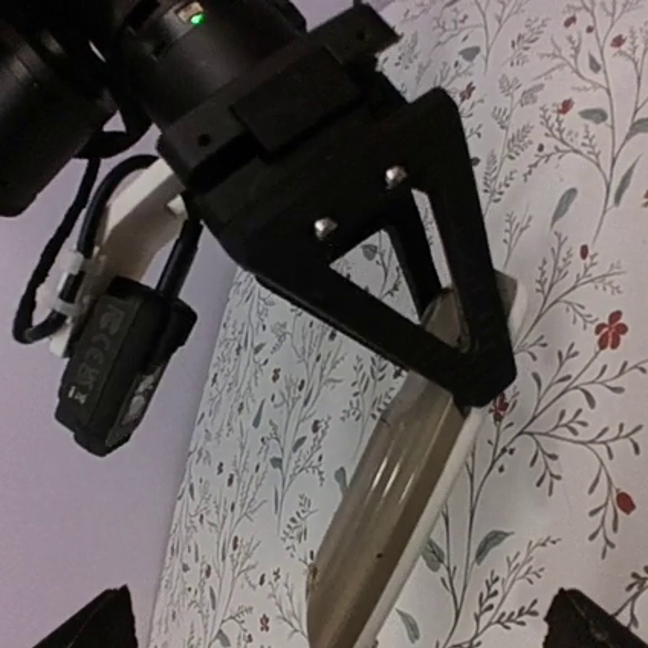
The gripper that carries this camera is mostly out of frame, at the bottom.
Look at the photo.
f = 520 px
forward gap from the jaw tips along the gripper's axis to the remote control seen at (408,486): 5 centimetres
the remote control seen at (408,486) L/R of the jaws: right
